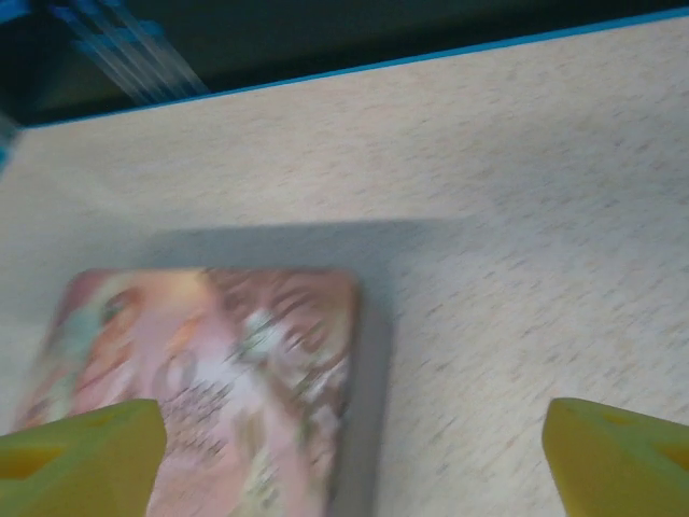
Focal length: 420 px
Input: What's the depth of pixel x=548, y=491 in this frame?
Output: Around 23.0 centimeters.
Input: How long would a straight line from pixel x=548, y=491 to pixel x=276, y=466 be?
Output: Around 15.0 centimeters.
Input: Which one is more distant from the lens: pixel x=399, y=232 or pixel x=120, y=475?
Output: Pixel x=399, y=232.
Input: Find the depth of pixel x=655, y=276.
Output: Around 25.2 centimeters.
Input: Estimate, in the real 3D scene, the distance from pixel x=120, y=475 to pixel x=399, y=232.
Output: Around 27.6 centimeters.
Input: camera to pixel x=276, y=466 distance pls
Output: Around 20.6 centimeters.
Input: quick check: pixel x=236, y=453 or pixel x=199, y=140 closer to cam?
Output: Pixel x=236, y=453.
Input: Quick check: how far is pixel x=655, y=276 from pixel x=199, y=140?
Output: Around 45.1 centimeters.
